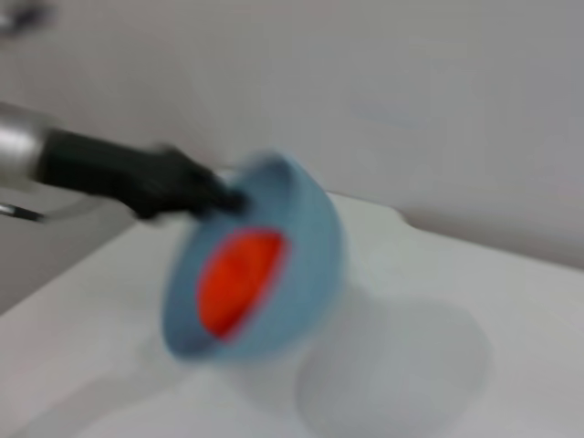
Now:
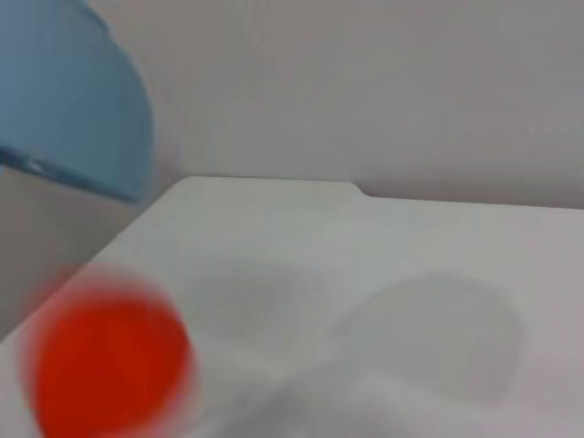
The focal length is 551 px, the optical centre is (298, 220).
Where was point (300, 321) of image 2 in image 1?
[320, 341]
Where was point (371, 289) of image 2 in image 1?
[396, 321]
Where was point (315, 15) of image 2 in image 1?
[380, 35]
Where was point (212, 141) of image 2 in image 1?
[248, 138]
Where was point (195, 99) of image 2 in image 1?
[240, 95]
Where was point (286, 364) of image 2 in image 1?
[302, 384]
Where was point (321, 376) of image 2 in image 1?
[337, 403]
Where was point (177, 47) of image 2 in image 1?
[231, 42]
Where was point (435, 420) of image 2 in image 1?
out of view
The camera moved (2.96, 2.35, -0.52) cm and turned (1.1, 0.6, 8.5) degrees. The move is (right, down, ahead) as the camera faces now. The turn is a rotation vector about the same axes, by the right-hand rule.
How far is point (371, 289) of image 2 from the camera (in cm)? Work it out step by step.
In image 1: (396, 321)
Lens distortion: small
Without the rotation = (396, 321) rotated by (-1.1, -0.6, -8.5) degrees = (405, 317)
Shift in x = 405 − 371 = 34 px
Pixels from centre = 405 − 298 = 107 px
Depth = (focal length × move right − pixels from centre × move ahead) / shift = (551 × 2.96 − 107 × (-0.52)) / 34 = (1630.96 − (-55.64)) / 34 = 1686.6 / 34 = 49.6 cm
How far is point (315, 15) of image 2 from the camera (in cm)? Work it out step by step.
In image 1: (380, 35)
Lens distortion: small
Without the rotation = (380, 35) rotated by (-1.1, -0.6, -8.5) degrees = (346, 37)
Shift in x = 346 − 315 = 31 px
Pixels from centre = 346 − 298 = 48 px
Depth = (focal length × move right − pixels from centre × move ahead) / shift = (551 × 2.96 − 48 × (-0.52)) / 31 = (1630.96 − (-24.96)) / 31 = 1655.92 / 31 = 53.4 cm
